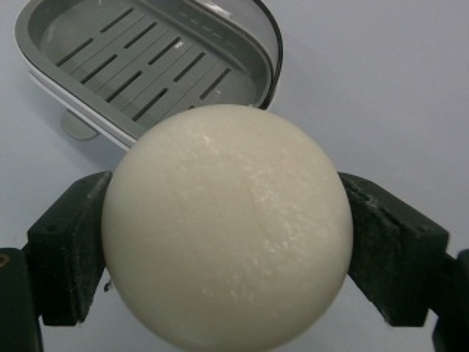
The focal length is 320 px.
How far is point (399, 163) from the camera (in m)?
0.175
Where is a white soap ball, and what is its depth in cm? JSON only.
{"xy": [227, 220], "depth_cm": 7.3}
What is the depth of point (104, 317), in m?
0.166
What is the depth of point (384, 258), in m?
0.073
